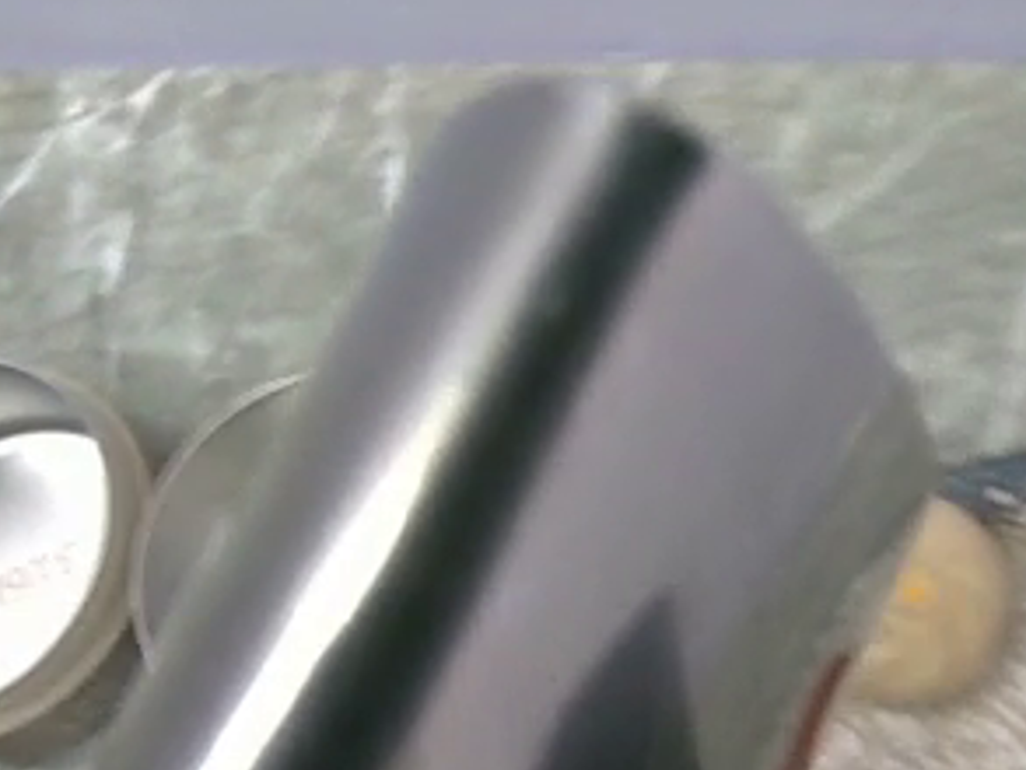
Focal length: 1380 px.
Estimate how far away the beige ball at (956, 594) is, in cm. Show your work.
Actual span ≈ 5.1 cm
Opposite edges: (908, 704), (986, 529)
Apparent span = sqrt((986 - 908)^2 + (704 - 529)^2) = 192 px
Depth = focal length * actual span / apparent span = 1380 * 5.1 / 192 = 36.7 cm
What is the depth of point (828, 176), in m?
0.45
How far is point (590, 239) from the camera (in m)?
0.07
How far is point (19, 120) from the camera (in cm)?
49.1
